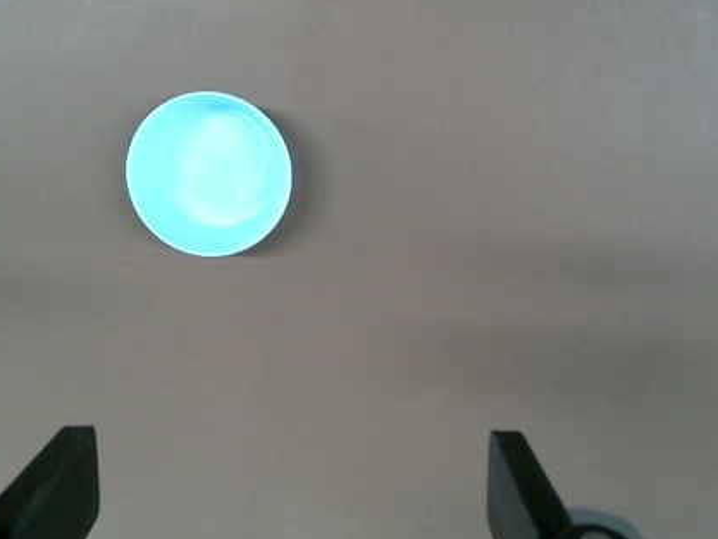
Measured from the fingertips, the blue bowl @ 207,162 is 37.7 cm away.
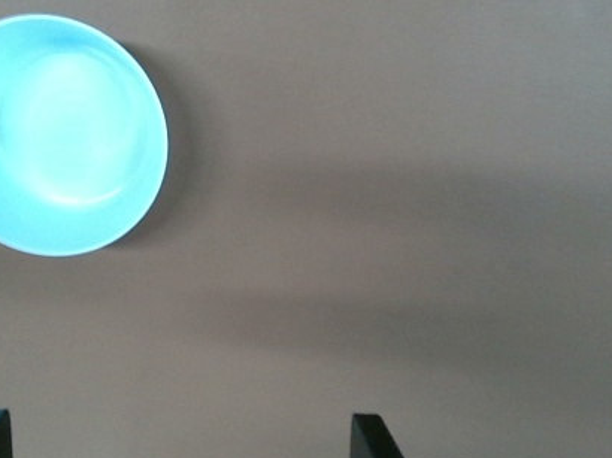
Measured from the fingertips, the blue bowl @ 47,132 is 21.1 cm away.
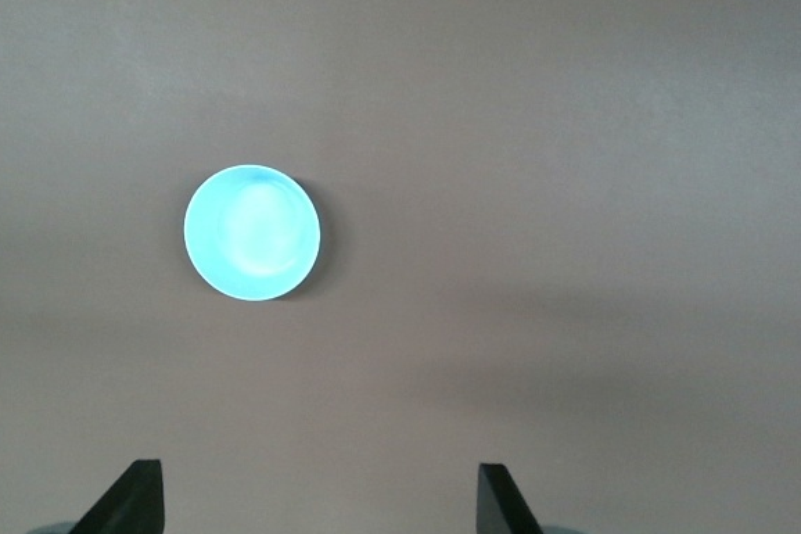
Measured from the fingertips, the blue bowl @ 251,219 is 37.4 cm away.
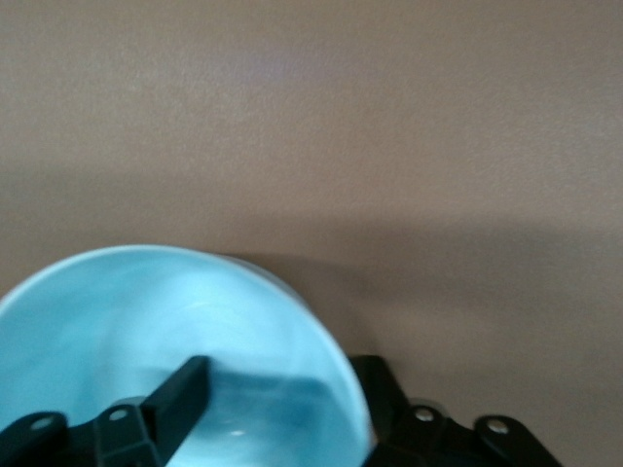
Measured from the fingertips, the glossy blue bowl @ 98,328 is 7.8 cm away.
